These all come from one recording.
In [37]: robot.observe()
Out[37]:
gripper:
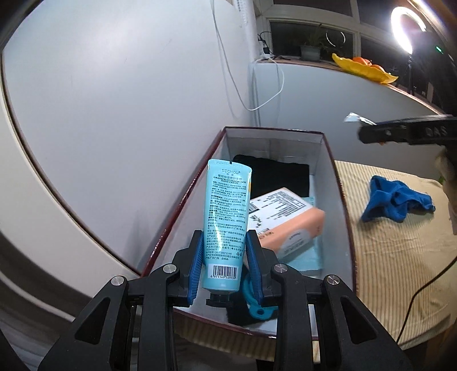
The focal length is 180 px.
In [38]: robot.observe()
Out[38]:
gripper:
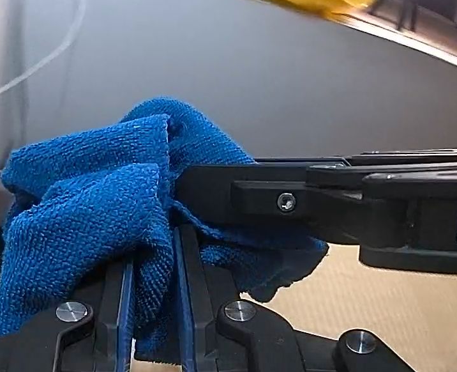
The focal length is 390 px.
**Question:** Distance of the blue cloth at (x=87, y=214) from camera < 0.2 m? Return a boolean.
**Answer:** true

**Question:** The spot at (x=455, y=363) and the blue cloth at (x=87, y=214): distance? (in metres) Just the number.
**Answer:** 0.469

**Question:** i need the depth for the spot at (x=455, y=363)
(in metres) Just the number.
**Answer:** 0.377

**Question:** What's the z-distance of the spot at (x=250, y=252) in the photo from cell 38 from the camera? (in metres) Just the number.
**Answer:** 0.128

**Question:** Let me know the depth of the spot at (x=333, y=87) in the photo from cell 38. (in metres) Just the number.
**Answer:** 0.676

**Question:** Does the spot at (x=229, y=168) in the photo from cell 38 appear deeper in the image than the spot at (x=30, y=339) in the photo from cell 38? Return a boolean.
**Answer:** true

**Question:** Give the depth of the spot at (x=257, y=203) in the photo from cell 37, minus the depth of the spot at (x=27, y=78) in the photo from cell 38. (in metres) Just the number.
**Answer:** -0.339

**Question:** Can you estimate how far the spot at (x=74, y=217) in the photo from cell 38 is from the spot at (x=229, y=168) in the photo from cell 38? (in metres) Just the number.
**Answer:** 0.049

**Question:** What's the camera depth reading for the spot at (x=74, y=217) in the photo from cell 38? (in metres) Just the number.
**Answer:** 0.097

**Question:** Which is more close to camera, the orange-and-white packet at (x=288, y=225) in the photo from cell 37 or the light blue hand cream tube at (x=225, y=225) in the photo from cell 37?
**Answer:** light blue hand cream tube

